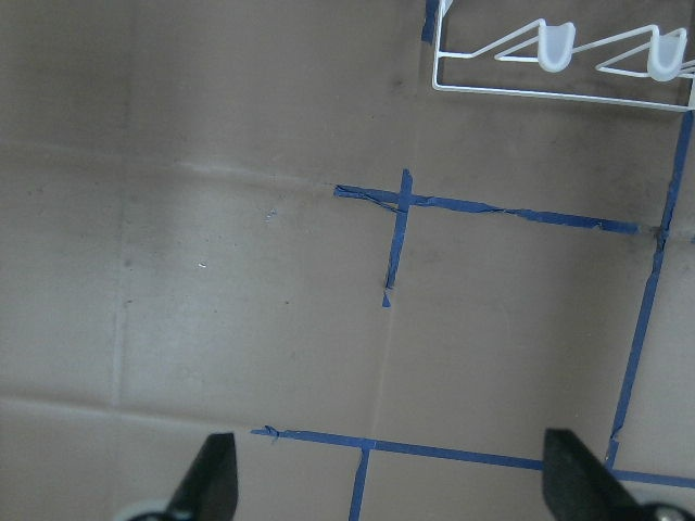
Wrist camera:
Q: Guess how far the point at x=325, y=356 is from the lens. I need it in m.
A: 0.483 meters.
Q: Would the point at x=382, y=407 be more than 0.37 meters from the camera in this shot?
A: Yes.
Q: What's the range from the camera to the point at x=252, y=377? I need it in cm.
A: 48.7 centimeters.
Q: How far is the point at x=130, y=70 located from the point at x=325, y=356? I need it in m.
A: 0.311 meters.
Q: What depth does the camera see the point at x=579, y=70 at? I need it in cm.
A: 43.8 centimeters.
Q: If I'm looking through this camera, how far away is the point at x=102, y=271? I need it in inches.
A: 18.5 inches.
